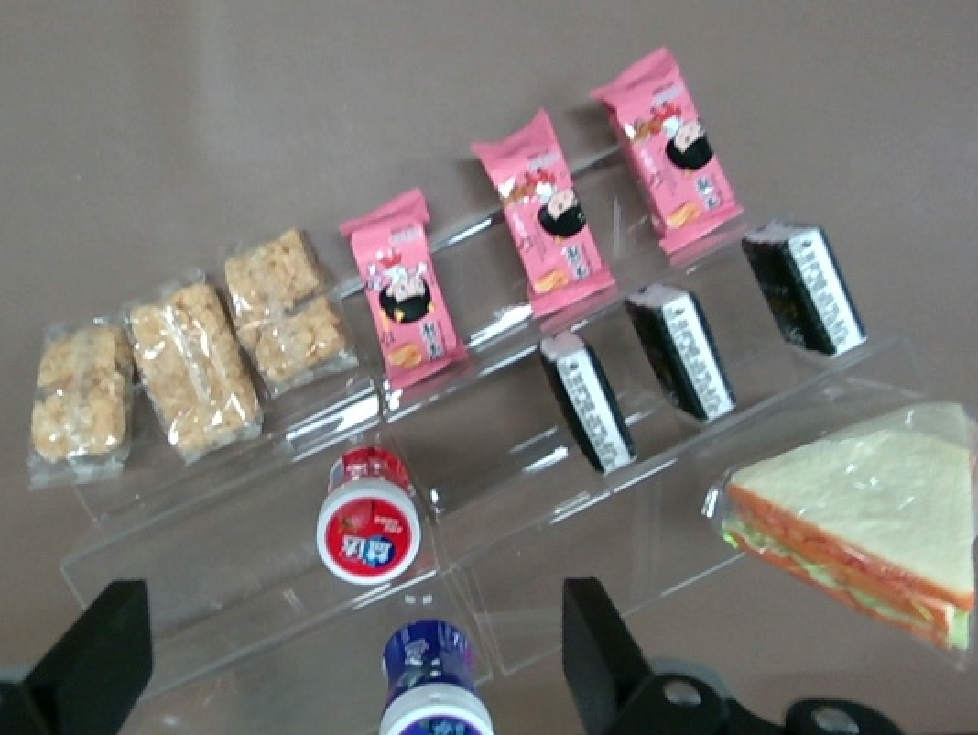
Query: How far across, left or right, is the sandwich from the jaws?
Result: Right 229mm.
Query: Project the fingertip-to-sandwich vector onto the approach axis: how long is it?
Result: Approx. 178mm.
